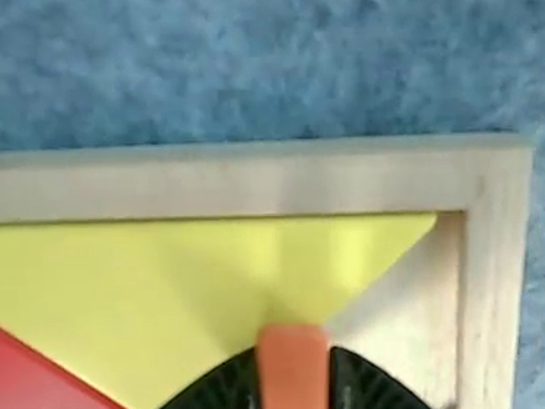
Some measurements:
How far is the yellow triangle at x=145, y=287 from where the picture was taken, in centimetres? 11.7 cm
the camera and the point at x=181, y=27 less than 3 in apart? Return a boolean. False
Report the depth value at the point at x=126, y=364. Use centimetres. 12.3 cm
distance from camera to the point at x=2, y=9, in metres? 0.109 m
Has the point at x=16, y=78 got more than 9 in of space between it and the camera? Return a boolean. False
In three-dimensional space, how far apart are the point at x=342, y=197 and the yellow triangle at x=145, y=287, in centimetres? 3.8 cm
